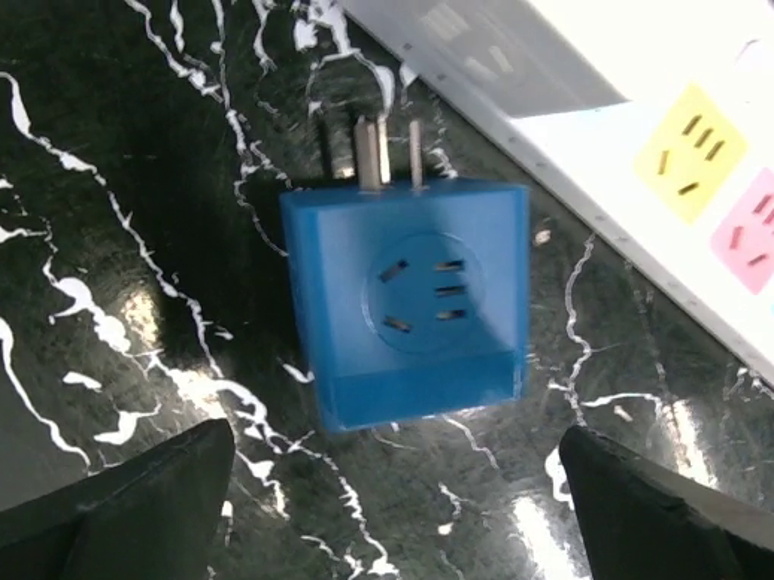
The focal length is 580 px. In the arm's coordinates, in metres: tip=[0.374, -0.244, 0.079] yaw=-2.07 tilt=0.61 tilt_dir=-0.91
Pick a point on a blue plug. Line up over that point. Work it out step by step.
Blue plug: pixel (412, 272)
Where the gripper would land: (391, 427)
Offset right in the picture ≈ 0.004 m
Offset up in the picture ≈ 0.042 m
Picture right, in the arm's axes = (cos(yaw), sin(yaw)) = (cos(-2.07), sin(-2.07)) = (-0.479, -0.878)
Picture up, in the arm's axes = (-sin(yaw), cos(yaw)) = (0.878, -0.479)
Move = offset right × picture right + offset up × picture up = 0.004 × (-0.479, -0.878) + 0.042 × (0.878, -0.479) = (0.035, -0.024) m
Goal = tip + move = (0.374, -0.244) + (0.035, -0.024) = (0.409, -0.268) m
Distance to move = √(0.035² + (-0.024)²) = 0.042 m
Lined up before the move (within 0.02 m)? 0.042 ≥ 0.02, so no
